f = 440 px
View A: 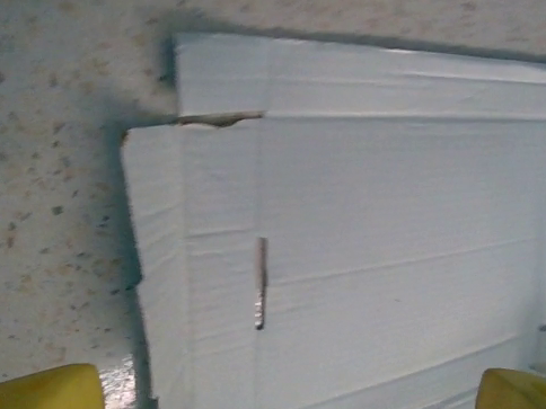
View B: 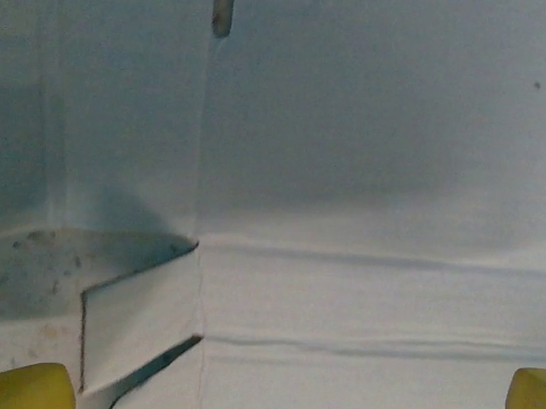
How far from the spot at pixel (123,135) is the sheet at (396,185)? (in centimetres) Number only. 6.3
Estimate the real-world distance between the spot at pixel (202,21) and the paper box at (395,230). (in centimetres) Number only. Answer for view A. 11.9
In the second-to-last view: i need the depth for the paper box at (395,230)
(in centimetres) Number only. 19.9
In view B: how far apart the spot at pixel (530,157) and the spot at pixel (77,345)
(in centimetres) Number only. 12.4
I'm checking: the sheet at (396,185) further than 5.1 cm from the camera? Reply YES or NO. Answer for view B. YES
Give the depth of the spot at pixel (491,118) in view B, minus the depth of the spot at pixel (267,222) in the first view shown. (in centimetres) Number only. -6.7
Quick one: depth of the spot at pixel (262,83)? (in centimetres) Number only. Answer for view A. 15.6
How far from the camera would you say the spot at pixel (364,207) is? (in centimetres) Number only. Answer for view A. 18.8
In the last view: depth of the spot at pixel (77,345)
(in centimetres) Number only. 11.1
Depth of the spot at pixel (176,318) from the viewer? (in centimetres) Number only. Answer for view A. 16.1
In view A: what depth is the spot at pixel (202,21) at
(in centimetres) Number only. 14.3
